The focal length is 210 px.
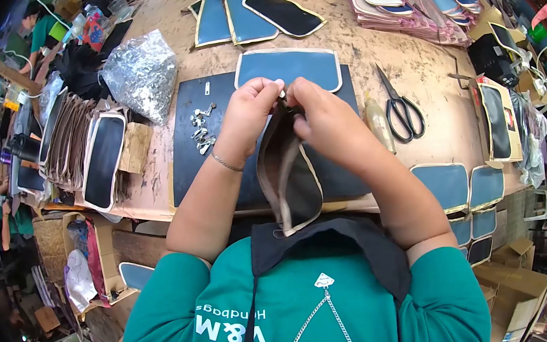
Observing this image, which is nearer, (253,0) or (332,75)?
(332,75)

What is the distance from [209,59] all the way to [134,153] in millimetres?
298

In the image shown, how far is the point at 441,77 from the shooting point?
16.65 inches

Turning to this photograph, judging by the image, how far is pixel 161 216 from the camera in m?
0.444

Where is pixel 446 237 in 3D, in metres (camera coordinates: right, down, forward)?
(0.265, 0.104, 0.228)

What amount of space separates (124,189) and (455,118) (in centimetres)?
90.7

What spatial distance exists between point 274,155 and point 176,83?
34.9 centimetres

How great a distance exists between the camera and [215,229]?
0.947ft

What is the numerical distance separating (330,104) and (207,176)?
0.185m

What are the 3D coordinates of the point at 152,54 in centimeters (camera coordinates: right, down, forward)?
(-27.2, -25.5, 35.4)

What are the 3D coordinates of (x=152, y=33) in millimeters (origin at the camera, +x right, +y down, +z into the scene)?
(-278, -304, 336)

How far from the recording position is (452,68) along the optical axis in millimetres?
426

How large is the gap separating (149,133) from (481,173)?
0.906m

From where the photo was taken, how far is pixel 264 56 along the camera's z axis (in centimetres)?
43.6

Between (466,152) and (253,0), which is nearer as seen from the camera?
(466,152)

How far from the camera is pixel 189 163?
0.413m

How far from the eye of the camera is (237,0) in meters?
0.447

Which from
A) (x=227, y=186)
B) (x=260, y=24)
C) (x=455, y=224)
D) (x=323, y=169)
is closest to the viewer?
(x=227, y=186)

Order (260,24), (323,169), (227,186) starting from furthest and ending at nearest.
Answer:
(260,24), (323,169), (227,186)

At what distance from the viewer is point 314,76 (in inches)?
16.19

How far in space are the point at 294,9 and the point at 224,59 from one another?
25.2 centimetres

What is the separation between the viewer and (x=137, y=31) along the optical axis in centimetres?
53.1

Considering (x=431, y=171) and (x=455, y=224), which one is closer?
(x=431, y=171)
